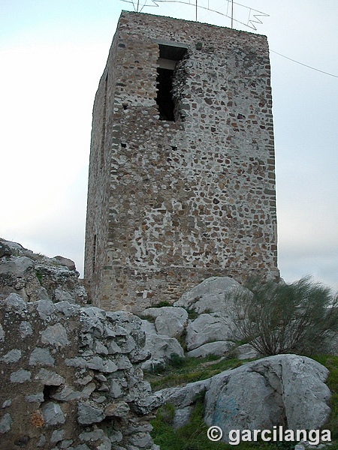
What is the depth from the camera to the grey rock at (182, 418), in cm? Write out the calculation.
Edge pixels: (184, 407), (177, 428)
True size across the line of sight ≈ 28.2 cm
Size in the image = √((184 − 177)² + (428 − 407)²) = 22 px
Focal length ≈ 520 px
Depth = focal length × true size / size in the image = 520 × 28.2 / 22 = 666.5 cm
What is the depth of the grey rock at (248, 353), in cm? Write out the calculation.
Edge pixels: (236, 352), (258, 352)
True size across the line of sight ≈ 35.6 cm
Size in the image = 258 − 236 = 22 px
Depth = focal length × true size / size in the image = 520 × 35.6 / 22 = 841.5 cm
